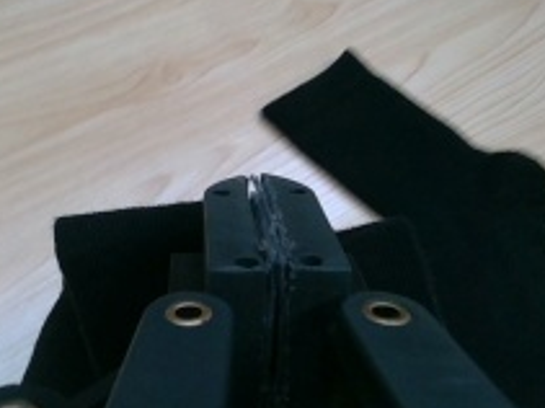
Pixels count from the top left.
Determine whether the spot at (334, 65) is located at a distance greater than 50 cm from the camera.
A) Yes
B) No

B

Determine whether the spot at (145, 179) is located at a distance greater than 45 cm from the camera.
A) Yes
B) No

B

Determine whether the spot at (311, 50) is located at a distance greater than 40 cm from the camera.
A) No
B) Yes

A

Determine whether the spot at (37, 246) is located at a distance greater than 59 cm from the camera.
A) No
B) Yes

A

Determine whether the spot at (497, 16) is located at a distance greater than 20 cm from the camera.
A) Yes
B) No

A

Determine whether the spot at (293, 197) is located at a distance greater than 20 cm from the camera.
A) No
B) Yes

A

